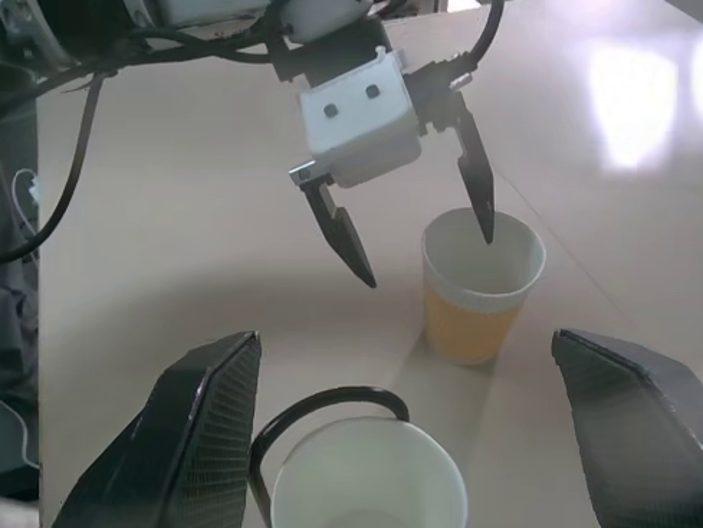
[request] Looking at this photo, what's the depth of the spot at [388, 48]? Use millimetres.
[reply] Roughly 273 mm from the viewpoint.
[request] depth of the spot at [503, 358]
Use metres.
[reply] Somewhere near 0.374 m.
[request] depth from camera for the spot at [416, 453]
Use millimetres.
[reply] I'd say 234 mm.
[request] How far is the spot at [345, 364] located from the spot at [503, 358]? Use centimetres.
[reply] 10.5 cm or so.
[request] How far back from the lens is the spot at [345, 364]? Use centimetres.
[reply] 36.9 cm from the camera.
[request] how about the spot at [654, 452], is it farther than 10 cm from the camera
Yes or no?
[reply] No.
